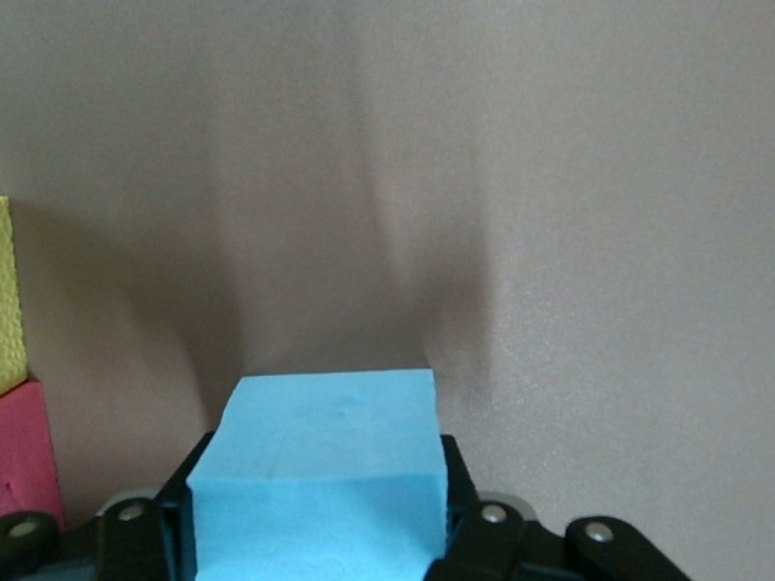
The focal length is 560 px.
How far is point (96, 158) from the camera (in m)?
0.166
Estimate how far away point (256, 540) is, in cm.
12.2
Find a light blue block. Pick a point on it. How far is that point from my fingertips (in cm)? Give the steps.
Where the fingertips would meet: pixel (328, 480), depth ≈ 16.4 cm
Light blue block: pixel (319, 482), depth ≈ 12.0 cm
Ahead = object depth − fingertip depth = 12.0 − 16.4 = -4.4 cm
Right of the fingertips ≈ 0.1 cm
Down from the fingertips ≈ -1.6 cm
Total distance = √(ahead² + right² + down²) = √((-4.4)² + 0.1² + (-1.6)²) = 4.7 cm
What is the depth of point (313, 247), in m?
0.168
